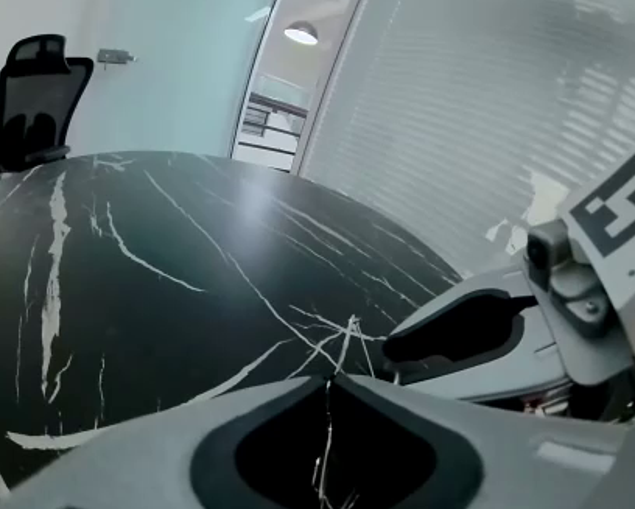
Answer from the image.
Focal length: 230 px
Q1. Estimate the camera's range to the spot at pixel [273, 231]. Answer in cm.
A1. Depth: 31.1 cm.

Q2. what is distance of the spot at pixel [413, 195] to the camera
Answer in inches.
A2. It's 21.9 in away.

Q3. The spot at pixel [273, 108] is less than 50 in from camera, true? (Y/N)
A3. N

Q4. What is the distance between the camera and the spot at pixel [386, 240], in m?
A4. Estimated at 0.421 m.

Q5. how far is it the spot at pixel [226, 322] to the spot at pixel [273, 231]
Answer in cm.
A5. Somewhere around 16.8 cm.

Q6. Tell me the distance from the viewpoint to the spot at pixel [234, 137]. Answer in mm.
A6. I'd estimate 1539 mm.

